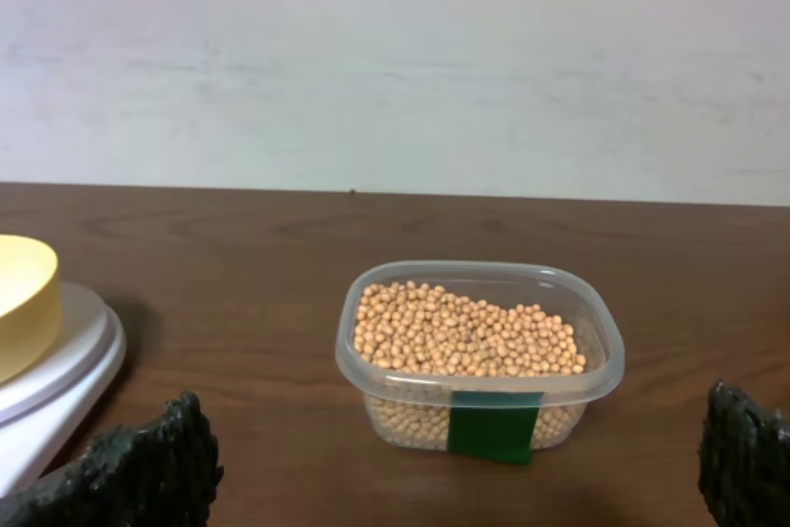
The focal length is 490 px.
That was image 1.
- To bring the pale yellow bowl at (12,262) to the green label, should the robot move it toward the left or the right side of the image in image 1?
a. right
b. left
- a
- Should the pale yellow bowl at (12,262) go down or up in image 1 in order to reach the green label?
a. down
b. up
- a
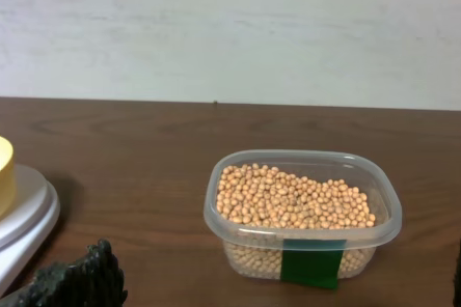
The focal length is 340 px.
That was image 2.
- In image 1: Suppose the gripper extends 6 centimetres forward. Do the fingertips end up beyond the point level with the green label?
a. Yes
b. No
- b
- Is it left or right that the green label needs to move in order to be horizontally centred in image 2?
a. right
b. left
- b
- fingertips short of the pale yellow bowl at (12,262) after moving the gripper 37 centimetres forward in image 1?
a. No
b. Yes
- a
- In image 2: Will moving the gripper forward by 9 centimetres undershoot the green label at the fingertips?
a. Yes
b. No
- a
